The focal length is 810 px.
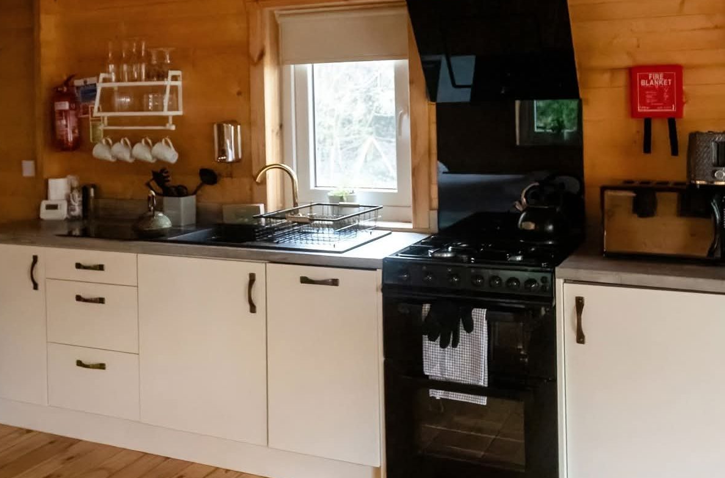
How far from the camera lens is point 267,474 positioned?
10.2 feet

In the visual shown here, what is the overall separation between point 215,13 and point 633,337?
90.8 inches

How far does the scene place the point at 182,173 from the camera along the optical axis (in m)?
3.81

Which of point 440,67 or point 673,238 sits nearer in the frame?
point 673,238

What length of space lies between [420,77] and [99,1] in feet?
5.62

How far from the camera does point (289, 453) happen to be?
3037 millimetres

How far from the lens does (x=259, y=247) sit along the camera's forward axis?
3.00m

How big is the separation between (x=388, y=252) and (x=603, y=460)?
3.20ft

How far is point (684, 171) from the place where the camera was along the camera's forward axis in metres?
2.86

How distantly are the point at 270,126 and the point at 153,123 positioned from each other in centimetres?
63

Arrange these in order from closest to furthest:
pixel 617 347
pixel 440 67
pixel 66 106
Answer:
pixel 617 347 → pixel 440 67 → pixel 66 106

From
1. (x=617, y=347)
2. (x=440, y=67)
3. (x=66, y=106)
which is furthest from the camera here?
(x=66, y=106)

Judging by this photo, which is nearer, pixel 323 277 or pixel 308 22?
pixel 323 277

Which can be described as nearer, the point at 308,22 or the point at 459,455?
the point at 459,455

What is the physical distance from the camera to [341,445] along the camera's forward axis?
9.47 feet

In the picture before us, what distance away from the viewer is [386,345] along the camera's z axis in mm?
2725

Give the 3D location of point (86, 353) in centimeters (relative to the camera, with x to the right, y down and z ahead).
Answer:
(-114, 47, 337)

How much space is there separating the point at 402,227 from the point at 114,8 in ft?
5.82

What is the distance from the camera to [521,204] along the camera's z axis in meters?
3.05

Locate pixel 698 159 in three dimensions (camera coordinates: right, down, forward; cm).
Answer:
(106, -25, 255)

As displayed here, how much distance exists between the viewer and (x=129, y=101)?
387 cm

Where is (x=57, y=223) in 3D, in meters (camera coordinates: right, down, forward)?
(-1.41, -0.07, 3.79)

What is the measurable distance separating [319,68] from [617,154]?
54.7 inches
